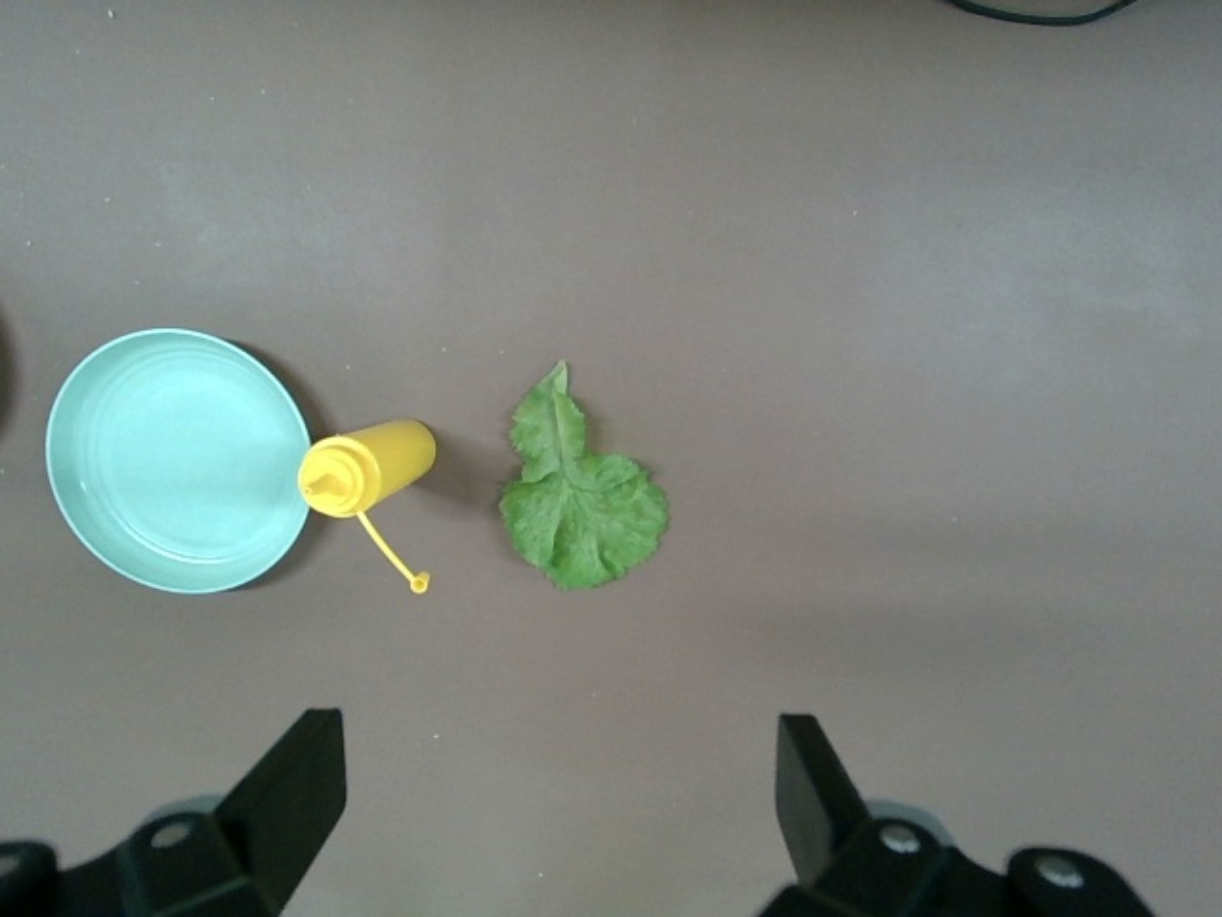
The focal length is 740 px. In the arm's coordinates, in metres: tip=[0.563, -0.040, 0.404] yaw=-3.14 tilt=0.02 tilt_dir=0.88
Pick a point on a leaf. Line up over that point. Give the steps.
Leaf: pixel (587, 516)
Going straight down, the gripper lands at: (602, 473)
Gap right in the image ~ -0.012 m
Gap up in the image ~ -0.034 m
Image right, in the arm's axes = (cos(yaw), sin(yaw)) = (cos(-3.14), sin(-3.14)) = (-1.000, -0.002)
Image up, in the arm's axes = (-sin(yaw), cos(yaw)) = (0.002, -1.000)
Move = gap right * image right + gap up * image up = -0.012 * (-1.000, -0.002) + (-0.034) * (0.002, -1.000) = (0.012, 0.034) m
Target = tip + move = (0.563, -0.040) + (0.012, 0.034) = (0.575, -0.006) m
Length of the move = sqrt(0.012**2 + 0.034**2) = 0.036 m
Lined up before moving (within 0.02 m)? 0.036 >= 0.02, so no
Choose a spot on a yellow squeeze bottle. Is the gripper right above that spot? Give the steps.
Yellow squeeze bottle: pixel (350, 472)
Going straight down, the gripper lands at: (602, 473)
Gap right in the image ~ -0.138 m
Gap up in the image ~ 0.021 m
Image right, in the arm's axes = (cos(yaw), sin(yaw)) = (cos(-3.14), sin(-3.14)) = (-1.000, -0.002)
Image up, in the arm's axes = (-sin(yaw), cos(yaw)) = (0.002, -1.000)
Move = gap right * image right + gap up * image up = -0.138 * (-1.000, -0.002) + 0.021 * (0.002, -1.000) = (0.138, -0.021) m
Target = tip + move = (0.563, -0.040) + (0.138, -0.021) = (0.701, -0.061) m
Length of the move = sqrt(0.138**2 + (-0.021)**2) = 0.140 m
Lined up (within 0.02 m)? 0.140 >= 0.02, so no
